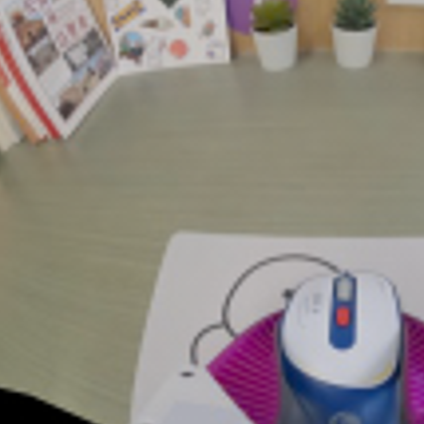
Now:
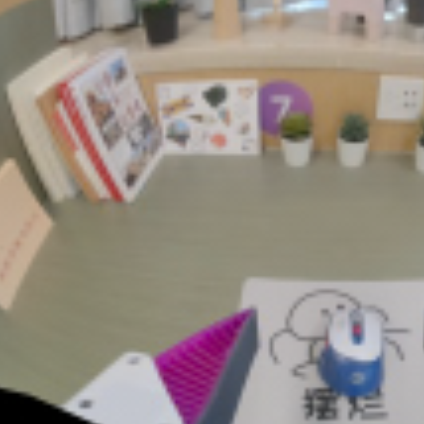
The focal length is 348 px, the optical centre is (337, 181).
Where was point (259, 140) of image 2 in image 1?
[228, 42]
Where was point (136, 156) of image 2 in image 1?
[76, 80]
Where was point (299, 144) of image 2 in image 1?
[277, 38]
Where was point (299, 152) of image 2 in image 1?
[280, 52]
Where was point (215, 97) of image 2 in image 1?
out of view
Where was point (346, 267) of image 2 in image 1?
[334, 214]
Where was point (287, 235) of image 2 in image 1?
[247, 164]
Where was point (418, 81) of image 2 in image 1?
out of view
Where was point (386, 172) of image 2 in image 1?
[404, 75]
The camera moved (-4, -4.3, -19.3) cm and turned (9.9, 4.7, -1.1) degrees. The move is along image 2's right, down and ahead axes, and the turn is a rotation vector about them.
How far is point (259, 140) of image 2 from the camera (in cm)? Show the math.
In image 1: (228, 42)
Lens distortion: too large to triangulate
Depth ≈ 66.1 cm
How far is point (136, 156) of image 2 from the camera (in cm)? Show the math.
In image 1: (76, 80)
Lens distortion: too large to triangulate
Depth ≈ 56.7 cm
